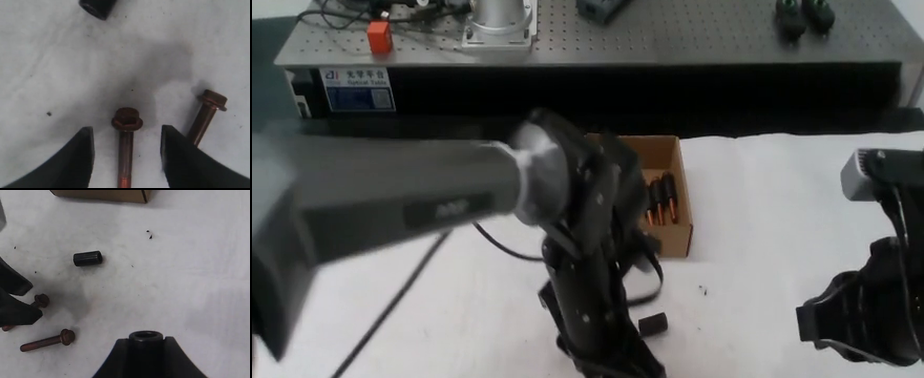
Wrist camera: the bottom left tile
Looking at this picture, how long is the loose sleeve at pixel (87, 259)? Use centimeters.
3.5 cm
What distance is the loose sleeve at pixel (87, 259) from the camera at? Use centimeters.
26.8 cm
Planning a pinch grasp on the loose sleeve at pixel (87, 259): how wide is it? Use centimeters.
1.6 cm
